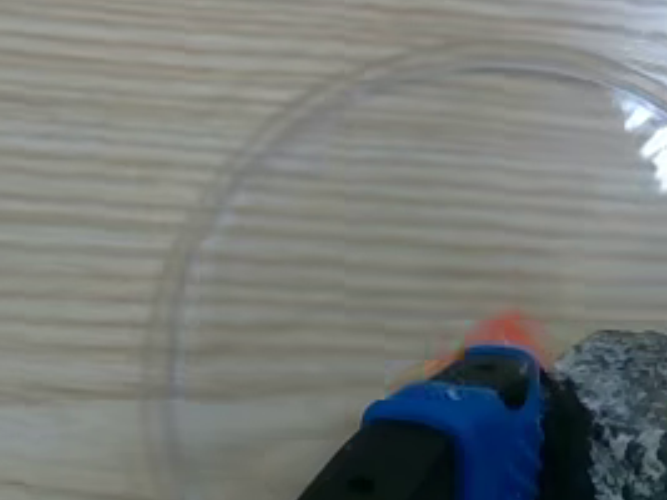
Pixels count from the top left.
<question>i need the depth for point (x=520, y=11)
Roughly is fine. Tell me briefly.</question>
<answer>It's about 0.14 m away.</answer>
<question>Estimate how far from the lens the grey-black mineral chunk is. Roughly is fine. Tell me briefly.</question>
<answer>Its depth is about 0.12 m.</answer>
